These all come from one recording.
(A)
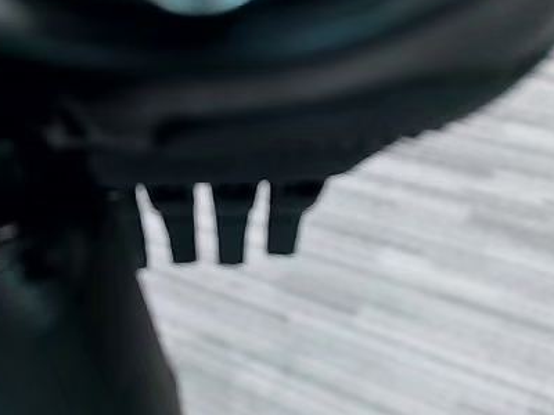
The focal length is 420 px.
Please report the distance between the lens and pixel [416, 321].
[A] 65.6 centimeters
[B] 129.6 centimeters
A
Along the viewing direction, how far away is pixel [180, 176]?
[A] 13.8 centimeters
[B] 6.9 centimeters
B
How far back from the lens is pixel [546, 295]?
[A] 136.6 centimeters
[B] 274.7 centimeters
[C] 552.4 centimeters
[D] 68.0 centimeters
D
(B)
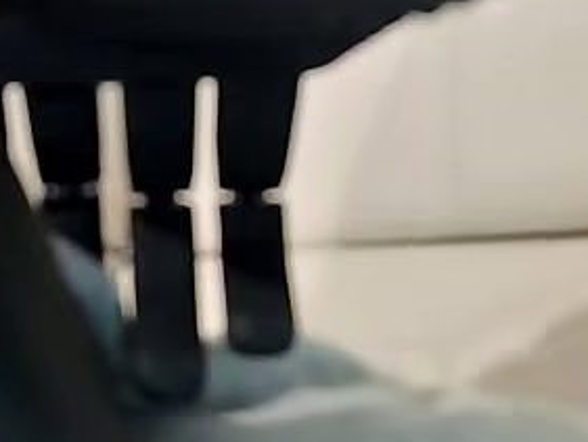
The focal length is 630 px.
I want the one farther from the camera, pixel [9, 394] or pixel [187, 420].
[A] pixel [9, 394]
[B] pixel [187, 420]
B
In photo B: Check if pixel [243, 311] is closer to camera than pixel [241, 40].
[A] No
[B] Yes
A
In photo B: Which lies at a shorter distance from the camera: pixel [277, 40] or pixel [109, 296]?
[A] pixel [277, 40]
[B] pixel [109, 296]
A
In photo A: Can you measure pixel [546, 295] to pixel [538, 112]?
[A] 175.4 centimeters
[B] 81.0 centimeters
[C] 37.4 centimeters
C
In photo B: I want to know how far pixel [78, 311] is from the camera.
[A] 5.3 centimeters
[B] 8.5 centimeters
B
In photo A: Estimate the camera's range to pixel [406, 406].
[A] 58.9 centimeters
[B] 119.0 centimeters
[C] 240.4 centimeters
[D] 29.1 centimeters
A
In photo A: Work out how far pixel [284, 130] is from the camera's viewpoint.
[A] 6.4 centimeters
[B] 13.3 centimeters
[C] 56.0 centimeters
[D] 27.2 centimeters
A
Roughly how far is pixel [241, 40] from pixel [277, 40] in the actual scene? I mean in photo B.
0.4 centimeters
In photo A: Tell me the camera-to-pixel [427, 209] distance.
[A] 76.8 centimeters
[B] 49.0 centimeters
A
